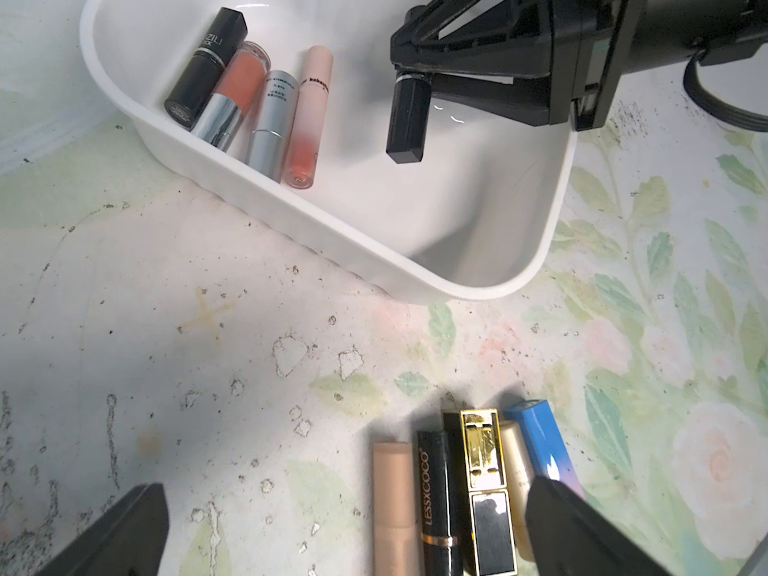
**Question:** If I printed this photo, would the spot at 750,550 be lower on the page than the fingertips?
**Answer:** yes

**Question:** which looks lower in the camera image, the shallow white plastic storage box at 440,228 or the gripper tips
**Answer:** the gripper tips

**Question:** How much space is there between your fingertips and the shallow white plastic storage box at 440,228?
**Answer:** 0.191 m

